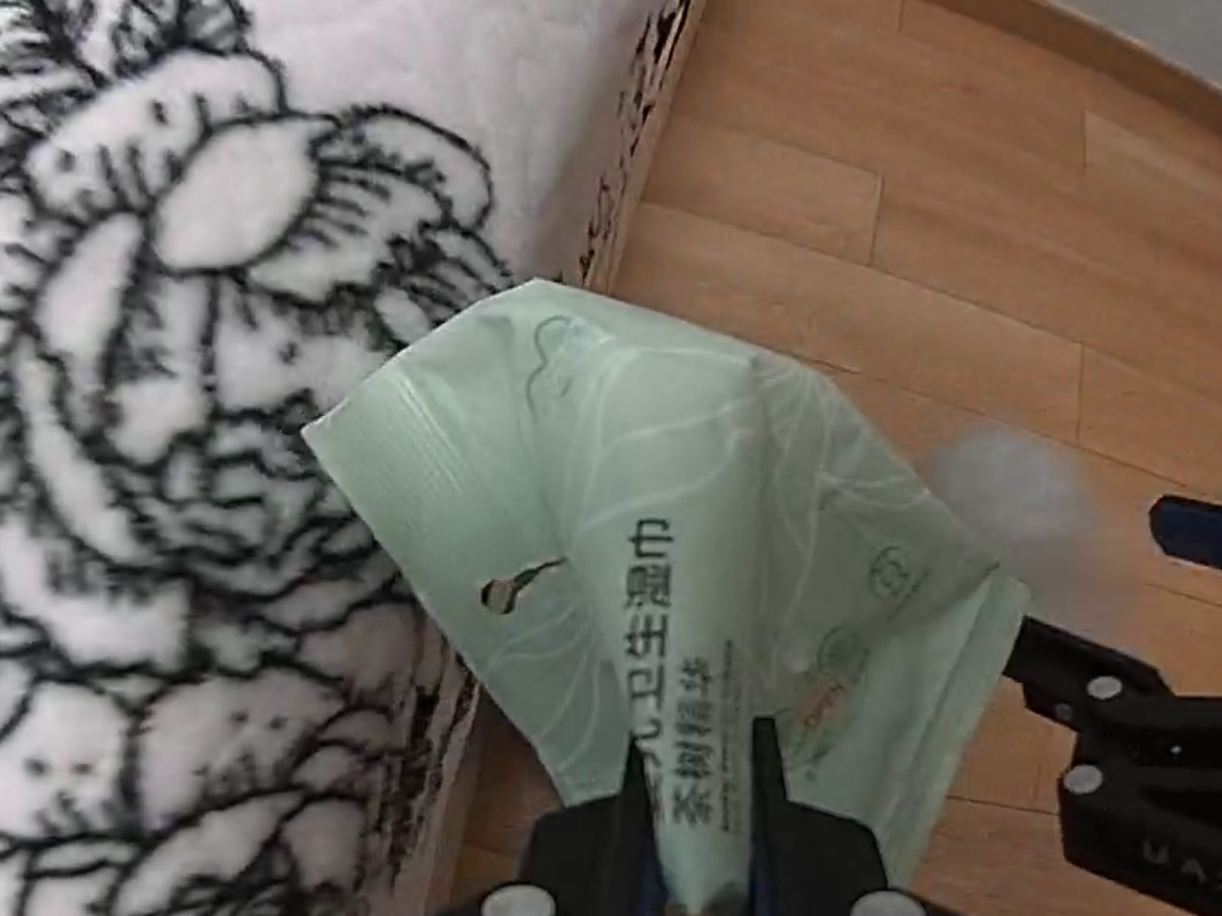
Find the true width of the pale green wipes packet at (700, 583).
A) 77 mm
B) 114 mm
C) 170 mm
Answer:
A) 77 mm
